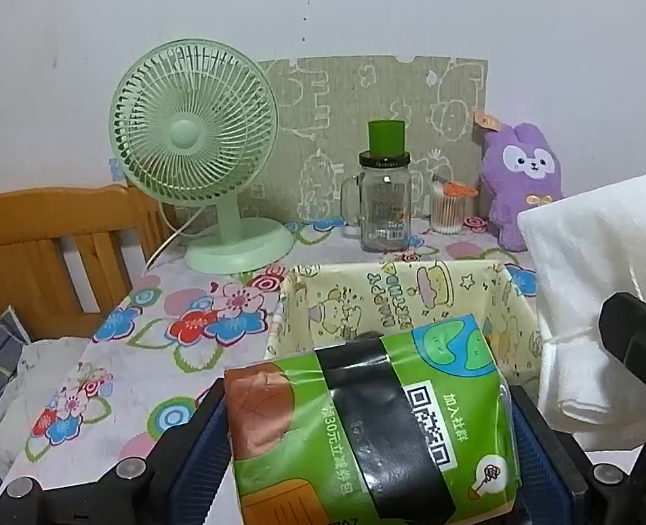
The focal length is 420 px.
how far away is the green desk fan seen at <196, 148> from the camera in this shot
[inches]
18.1 in

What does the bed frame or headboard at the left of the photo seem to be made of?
Brown wood

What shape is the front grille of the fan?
The front grille of the fan is round.

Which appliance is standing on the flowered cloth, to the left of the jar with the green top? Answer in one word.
Fan

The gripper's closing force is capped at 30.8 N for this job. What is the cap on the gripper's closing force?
The closing force is capped at 30.8 N.

